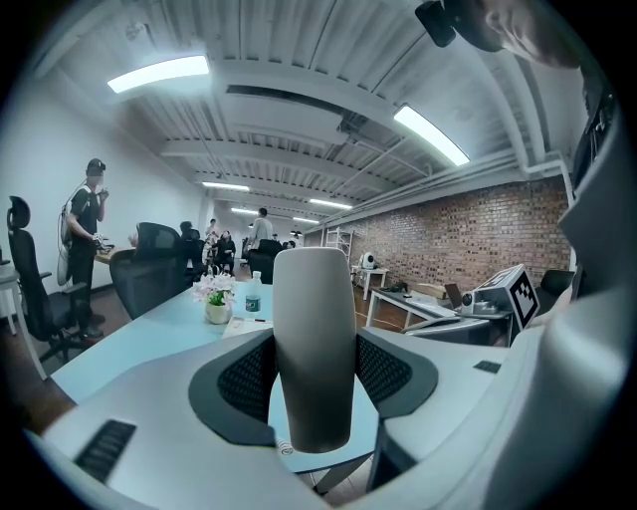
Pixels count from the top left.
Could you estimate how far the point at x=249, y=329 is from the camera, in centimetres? 44.6
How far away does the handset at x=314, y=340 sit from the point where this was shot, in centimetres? 8.6
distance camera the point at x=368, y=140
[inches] 74.1
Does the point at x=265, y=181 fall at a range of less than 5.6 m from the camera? Yes
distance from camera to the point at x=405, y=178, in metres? 3.184
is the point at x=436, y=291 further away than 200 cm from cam No
